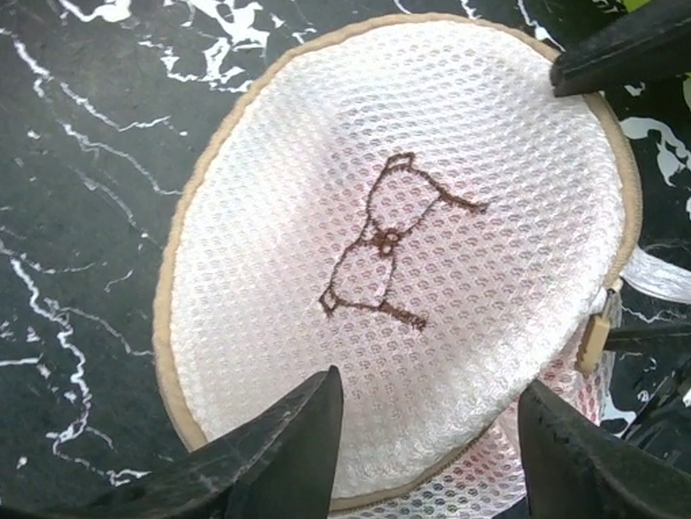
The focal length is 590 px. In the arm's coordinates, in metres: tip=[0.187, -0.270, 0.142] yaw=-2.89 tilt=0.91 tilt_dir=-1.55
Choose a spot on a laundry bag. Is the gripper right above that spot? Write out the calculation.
Laundry bag: pixel (399, 253)
Spot straight below the gripper: (421, 384)
Error right in the picture ≈ -0.001 m
Error up in the picture ≈ 0.036 m
Picture right, in the arm's axes = (cos(yaw), sin(yaw)) = (cos(-2.89), sin(-2.89)) = (-0.969, -0.249)
Picture up, in the arm's axes = (-sin(yaw), cos(yaw)) = (0.249, -0.969)
Move = error right × picture right + error up × picture up = -0.001 × (-0.969, -0.249) + 0.036 × (0.249, -0.969) = (0.010, -0.035) m
New position = tip + move = (0.187, -0.270) + (0.010, -0.035) = (0.197, -0.305) m
Distance to move = √(0.010² + (-0.035)²) = 0.036 m
Lined up (within 0.02 m)? 0.036 ≥ 0.02, so no
